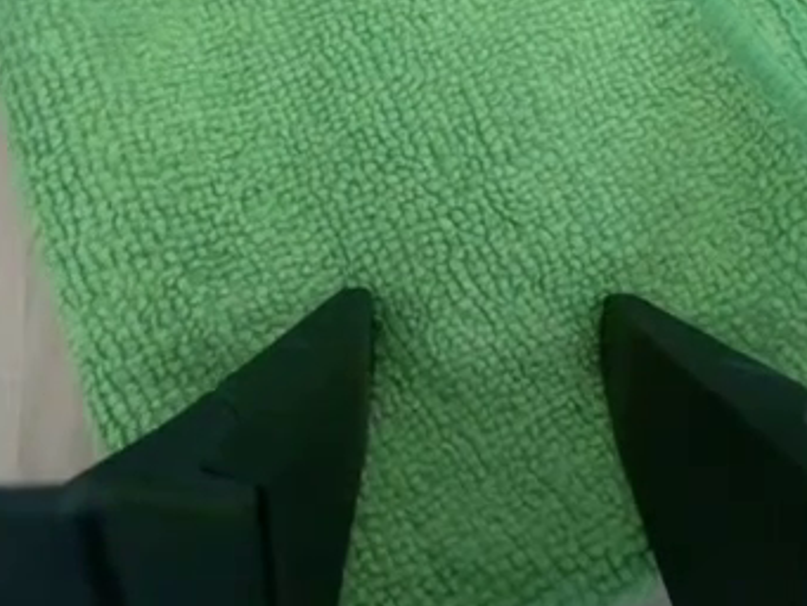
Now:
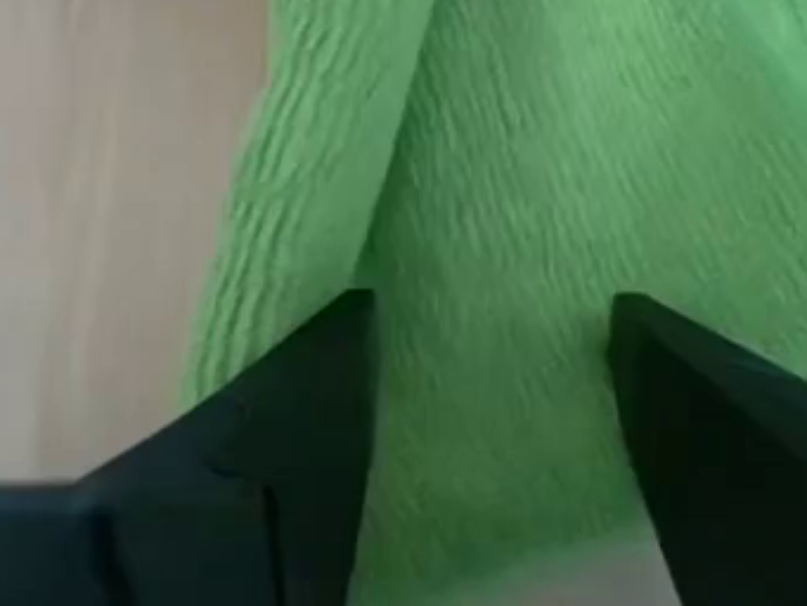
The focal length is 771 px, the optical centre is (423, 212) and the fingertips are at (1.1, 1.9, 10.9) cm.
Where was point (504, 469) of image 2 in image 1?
[507, 519]
